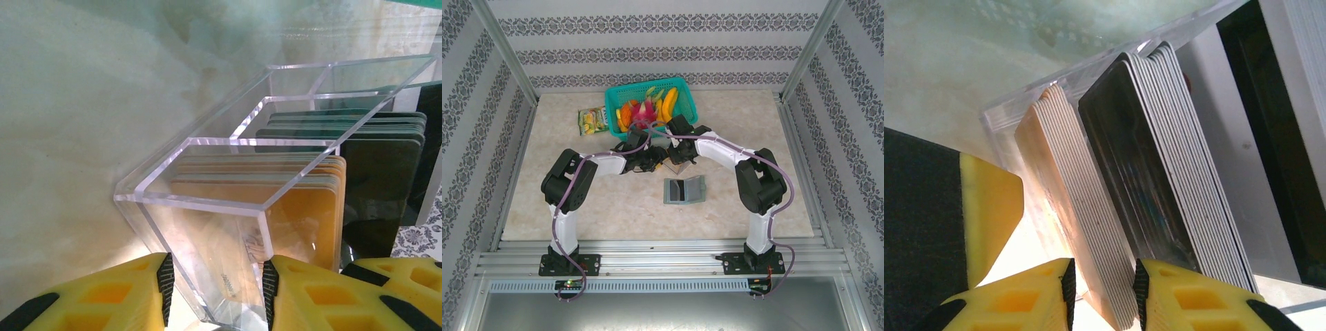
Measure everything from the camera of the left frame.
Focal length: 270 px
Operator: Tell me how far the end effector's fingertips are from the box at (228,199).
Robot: 29mm.
